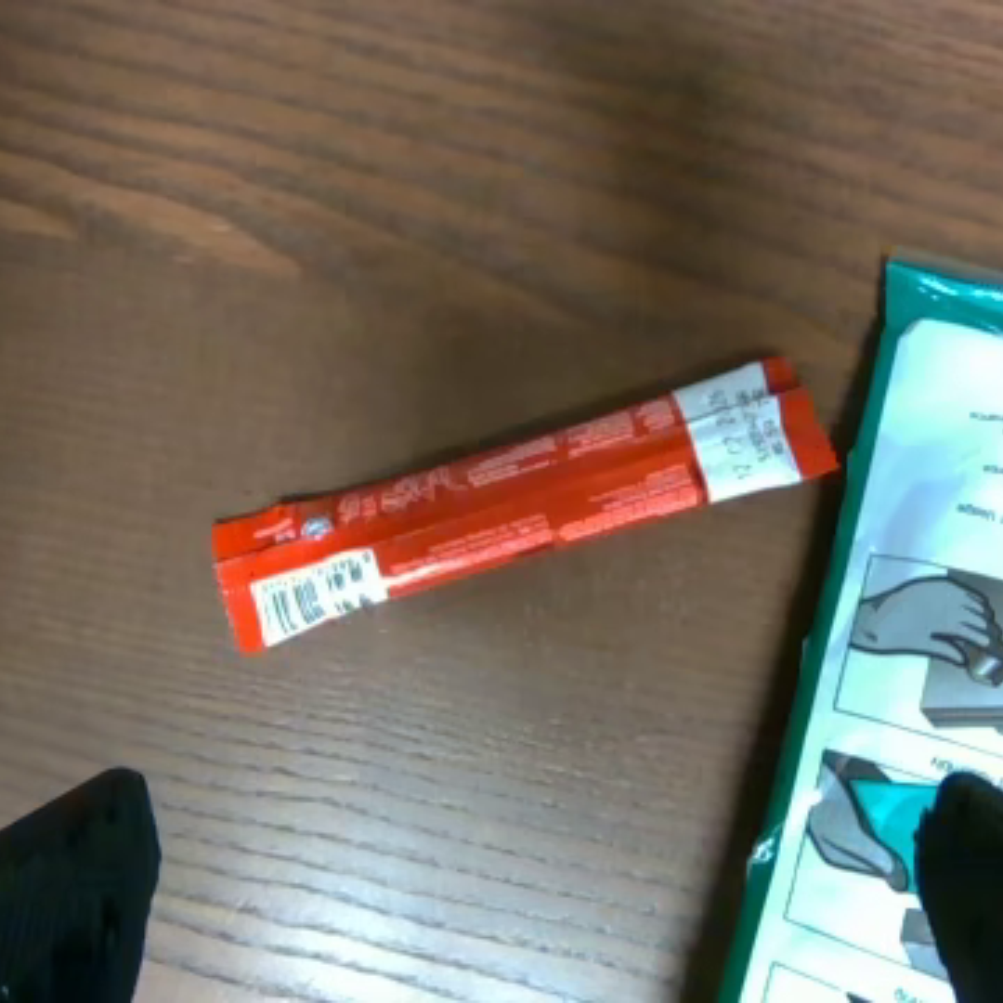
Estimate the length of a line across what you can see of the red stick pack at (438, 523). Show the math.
Actual size ≈ 15.8 cm
Edges: (220, 592), (811, 407)
Size in the image = √((811 − 220)² + (592 − 407)²) = 619 px
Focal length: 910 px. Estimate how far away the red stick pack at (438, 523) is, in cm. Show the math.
Depth = focal length × actual size ÷ size in the image = 910 × 15.8 ÷ 619 = 23.2 cm
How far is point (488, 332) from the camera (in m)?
0.241
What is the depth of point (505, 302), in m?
0.242
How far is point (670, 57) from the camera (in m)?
0.250
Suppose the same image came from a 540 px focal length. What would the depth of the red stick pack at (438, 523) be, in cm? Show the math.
Depth = focal length × actual size ÷ size in the image = 540 × 15.8 ÷ 619 = 13.8 cm
